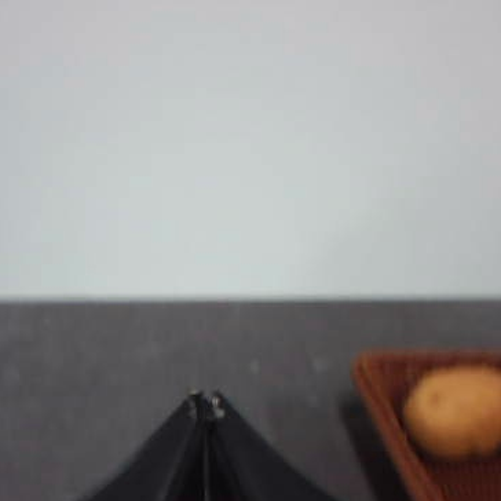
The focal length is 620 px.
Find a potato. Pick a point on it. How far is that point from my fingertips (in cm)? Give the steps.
Where the fingertips would meet: pixel (210, 437), depth ~ 12.3 cm
Potato: pixel (463, 410), depth ~ 42.7 cm
Forward = object depth - fingertip depth = 42.7 - 12.3 = 30.4 cm
Right of the fingertips ~ 17.4 cm
Down from the fingertips ~ 5.5 cm
Total distance = sqrt(forward**2 + right**2 + down**2) = sqrt(30.4**2 + 17.4**2 + 5.5**2) = 35.5 cm
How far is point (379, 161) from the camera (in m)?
0.739
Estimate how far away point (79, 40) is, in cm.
68.9
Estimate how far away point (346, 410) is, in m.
0.536
